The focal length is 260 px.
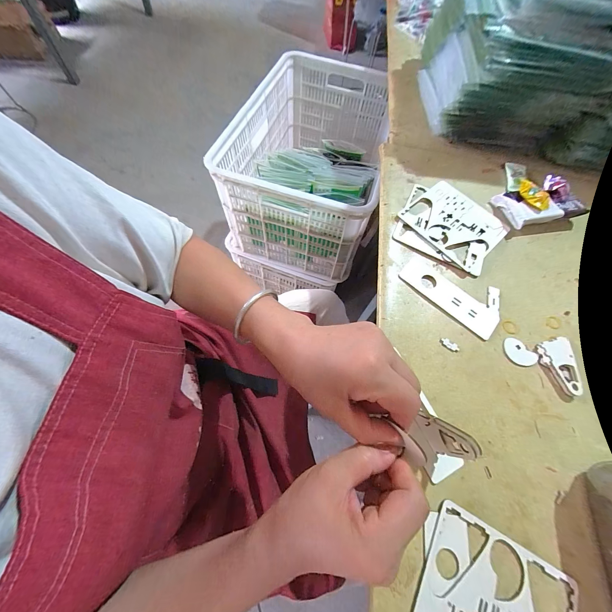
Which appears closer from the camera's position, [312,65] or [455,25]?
[455,25]

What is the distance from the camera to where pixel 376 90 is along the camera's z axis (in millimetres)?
912

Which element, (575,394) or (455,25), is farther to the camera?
(455,25)

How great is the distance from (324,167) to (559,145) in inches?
21.76

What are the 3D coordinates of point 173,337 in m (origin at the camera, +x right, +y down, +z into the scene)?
(-0.133, 0.032, 0.266)

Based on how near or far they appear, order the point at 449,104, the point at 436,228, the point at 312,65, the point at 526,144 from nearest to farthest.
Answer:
the point at 436,228 < the point at 449,104 < the point at 526,144 < the point at 312,65

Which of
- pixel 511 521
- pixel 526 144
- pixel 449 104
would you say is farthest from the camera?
pixel 526 144

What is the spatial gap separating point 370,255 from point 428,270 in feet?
2.34

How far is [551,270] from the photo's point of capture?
0.43 meters

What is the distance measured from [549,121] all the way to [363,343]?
647mm

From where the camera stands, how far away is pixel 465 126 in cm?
53.3

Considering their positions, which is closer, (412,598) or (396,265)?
(412,598)

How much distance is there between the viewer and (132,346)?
0.22 meters

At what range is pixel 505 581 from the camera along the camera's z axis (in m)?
0.26

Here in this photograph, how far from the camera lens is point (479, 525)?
27.3cm

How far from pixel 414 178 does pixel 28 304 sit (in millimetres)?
546

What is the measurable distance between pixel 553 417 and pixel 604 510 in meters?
0.09

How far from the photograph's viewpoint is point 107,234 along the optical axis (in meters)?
0.22

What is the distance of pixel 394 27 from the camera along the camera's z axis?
81.1 centimetres

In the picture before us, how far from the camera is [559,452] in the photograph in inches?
12.28

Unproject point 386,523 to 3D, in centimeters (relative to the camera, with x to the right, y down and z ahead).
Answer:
(5.2, 14.1, 17.1)

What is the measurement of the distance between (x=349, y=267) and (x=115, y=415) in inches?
27.95

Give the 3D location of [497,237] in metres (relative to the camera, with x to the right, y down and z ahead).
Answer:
(0.318, -0.113, 0.438)
